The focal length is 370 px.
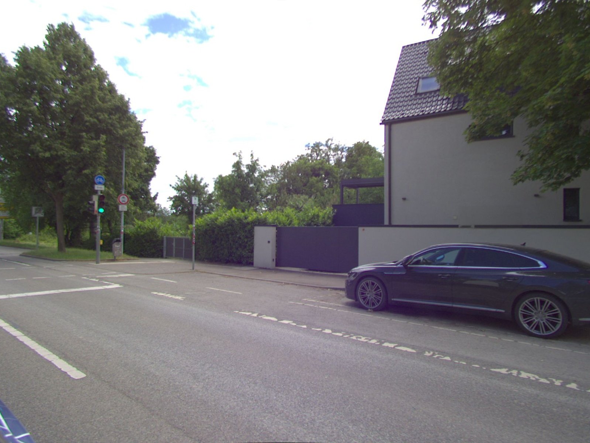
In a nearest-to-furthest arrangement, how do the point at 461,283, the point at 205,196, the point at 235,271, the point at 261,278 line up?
1. the point at 461,283
2. the point at 261,278
3. the point at 235,271
4. the point at 205,196

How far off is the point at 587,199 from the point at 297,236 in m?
10.2

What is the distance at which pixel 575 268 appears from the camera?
557 cm

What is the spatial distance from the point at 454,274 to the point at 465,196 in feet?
30.7

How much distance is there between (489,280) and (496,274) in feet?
0.46

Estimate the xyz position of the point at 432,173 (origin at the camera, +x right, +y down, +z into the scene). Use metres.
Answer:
(5.67, -1.94, 15.40)

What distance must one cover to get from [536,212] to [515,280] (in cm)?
944

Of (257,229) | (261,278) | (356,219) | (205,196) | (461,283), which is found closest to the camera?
(461,283)

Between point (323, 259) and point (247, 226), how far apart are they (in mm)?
4106

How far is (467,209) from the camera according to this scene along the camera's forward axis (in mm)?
14756

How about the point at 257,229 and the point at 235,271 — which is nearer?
the point at 235,271

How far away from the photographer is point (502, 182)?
14173mm

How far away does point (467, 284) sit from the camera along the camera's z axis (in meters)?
6.34

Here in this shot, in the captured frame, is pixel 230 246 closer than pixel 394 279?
No

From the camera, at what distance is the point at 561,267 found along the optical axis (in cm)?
572

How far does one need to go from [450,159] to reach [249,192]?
1321 inches

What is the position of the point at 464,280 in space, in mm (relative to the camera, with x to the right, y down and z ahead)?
(2856, 967, 6338)

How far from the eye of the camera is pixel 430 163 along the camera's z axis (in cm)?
1547

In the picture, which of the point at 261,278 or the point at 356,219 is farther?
the point at 356,219

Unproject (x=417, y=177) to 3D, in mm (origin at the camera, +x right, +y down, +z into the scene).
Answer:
(5160, -1798, 15737)

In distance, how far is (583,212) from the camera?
13.0 meters

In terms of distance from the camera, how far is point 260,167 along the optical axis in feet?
161

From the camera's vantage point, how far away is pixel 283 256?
15.2m
